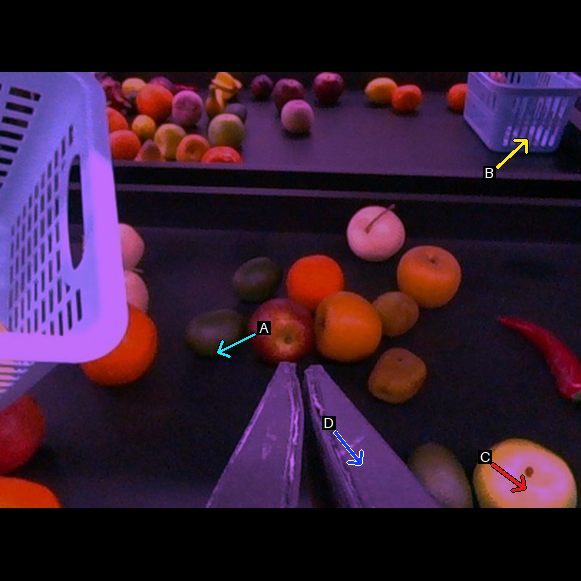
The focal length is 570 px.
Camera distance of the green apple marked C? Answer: 53.1 centimetres
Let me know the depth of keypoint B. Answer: 127.6 centimetres
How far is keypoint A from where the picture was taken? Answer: 71.4 centimetres
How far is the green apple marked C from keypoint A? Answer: 36.2 centimetres
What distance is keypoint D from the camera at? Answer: 7.6 centimetres
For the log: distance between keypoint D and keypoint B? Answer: 135.2 centimetres
